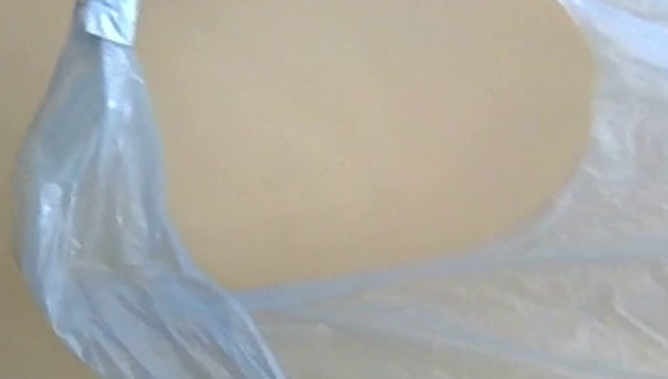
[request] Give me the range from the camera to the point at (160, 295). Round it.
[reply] roughly 17 centimeters
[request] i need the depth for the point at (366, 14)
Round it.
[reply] roughly 18 centimeters
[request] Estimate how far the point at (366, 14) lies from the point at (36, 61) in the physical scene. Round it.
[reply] roughly 7 centimeters
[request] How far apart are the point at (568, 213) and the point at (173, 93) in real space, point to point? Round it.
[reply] roughly 8 centimeters
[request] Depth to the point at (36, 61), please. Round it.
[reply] roughly 18 centimeters
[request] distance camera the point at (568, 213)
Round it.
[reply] roughly 17 centimeters
